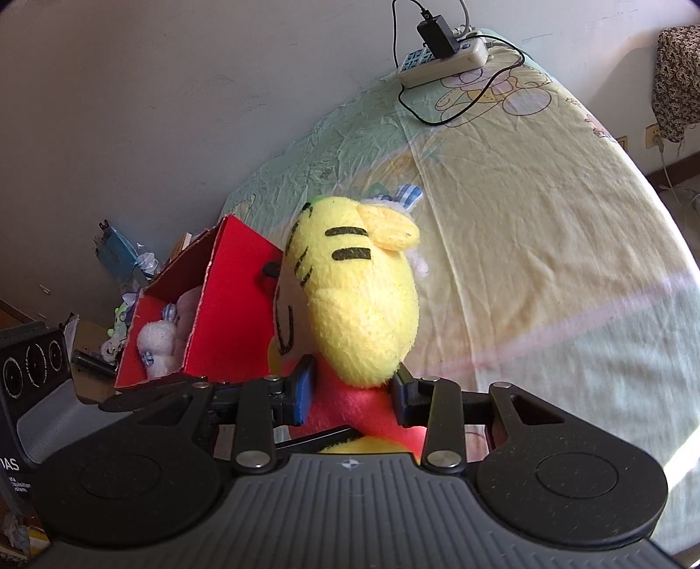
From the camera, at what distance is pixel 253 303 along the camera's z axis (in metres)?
0.340

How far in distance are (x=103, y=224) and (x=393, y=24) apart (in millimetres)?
1072

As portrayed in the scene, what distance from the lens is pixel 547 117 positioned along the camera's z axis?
0.279 meters

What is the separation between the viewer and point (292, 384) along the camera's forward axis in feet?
0.328

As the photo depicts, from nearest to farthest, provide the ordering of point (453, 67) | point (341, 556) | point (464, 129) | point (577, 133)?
point (341, 556)
point (577, 133)
point (464, 129)
point (453, 67)

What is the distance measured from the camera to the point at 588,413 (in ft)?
0.513

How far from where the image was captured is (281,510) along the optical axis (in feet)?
0.138

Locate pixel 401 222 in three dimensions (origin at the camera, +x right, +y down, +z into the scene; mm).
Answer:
(20, -25, 128)

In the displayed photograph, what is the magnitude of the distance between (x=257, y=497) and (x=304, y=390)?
5.9cm

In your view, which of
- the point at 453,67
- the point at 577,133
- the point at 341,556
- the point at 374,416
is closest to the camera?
the point at 341,556

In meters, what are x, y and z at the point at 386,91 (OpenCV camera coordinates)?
(0.066, -0.362, 0.535)

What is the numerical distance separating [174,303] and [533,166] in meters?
0.568

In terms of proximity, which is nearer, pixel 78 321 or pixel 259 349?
pixel 259 349

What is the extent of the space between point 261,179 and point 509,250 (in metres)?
0.606

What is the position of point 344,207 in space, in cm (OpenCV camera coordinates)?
(-0.3, -3.1, 12.9)

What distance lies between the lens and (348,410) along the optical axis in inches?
4.40

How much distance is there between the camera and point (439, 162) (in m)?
0.357

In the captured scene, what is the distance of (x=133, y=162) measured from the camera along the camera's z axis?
0.714 metres

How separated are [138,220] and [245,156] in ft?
1.569

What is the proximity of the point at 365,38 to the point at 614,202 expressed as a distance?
0.551 metres

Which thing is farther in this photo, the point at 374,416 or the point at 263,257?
the point at 263,257

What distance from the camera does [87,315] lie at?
1466 mm

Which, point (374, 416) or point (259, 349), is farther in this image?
point (259, 349)
